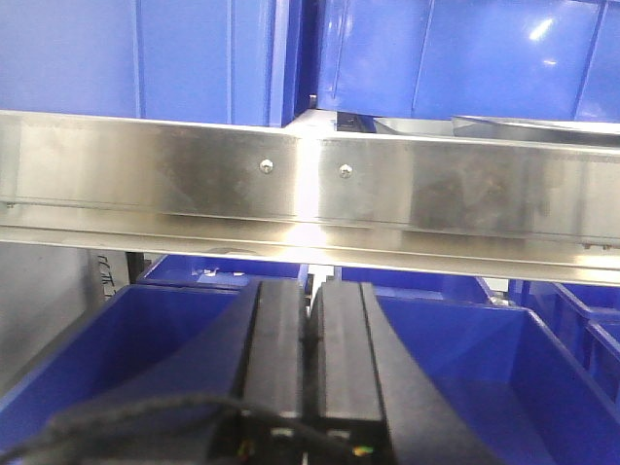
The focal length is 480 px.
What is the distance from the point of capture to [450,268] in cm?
35.4

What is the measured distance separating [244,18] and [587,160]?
0.843 ft

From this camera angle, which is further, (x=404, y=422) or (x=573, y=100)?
(x=573, y=100)

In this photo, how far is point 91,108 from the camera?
1.202 ft

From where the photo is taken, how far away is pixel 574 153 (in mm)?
322

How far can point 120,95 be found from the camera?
364 millimetres

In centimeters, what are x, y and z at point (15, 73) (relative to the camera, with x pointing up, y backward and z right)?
(12.2, -36.0, -22.5)

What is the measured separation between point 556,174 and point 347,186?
138 mm

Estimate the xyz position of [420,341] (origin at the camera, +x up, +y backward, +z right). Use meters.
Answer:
(-0.198, -0.890, 0.201)

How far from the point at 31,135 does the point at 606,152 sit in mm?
387

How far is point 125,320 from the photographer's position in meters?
0.854

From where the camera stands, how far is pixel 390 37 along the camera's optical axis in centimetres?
53.2

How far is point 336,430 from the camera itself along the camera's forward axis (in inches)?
2.94

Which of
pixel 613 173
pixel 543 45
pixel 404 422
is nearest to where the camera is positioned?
pixel 404 422

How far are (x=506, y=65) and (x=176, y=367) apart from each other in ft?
1.854

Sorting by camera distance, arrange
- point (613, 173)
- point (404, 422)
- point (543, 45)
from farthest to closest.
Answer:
point (543, 45) > point (613, 173) > point (404, 422)

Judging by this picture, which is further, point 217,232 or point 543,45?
point 543,45

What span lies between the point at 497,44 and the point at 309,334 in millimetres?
539

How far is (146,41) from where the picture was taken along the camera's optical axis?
1.158ft

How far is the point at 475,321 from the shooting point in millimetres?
883

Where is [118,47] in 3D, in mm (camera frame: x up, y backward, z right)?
(139, -353, -143)

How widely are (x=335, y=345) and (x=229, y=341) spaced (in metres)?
0.020

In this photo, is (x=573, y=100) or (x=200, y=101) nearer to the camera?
(x=200, y=101)
